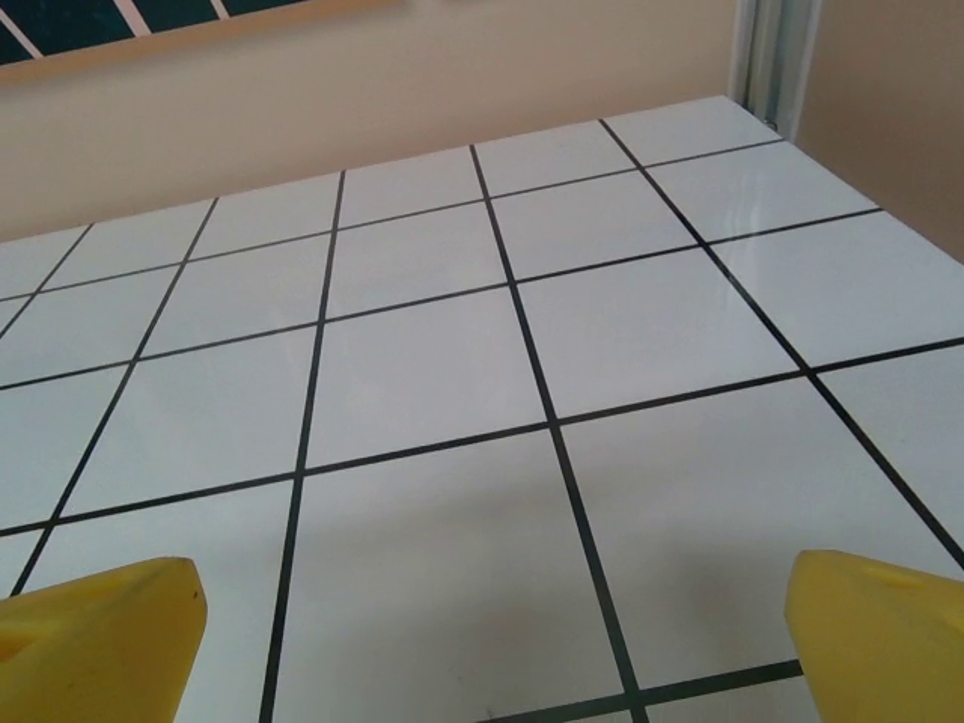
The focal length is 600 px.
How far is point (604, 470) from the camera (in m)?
0.207
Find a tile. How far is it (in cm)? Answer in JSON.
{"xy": [443, 598], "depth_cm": 18.1}
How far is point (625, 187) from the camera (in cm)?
36.1
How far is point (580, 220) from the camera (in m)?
0.340
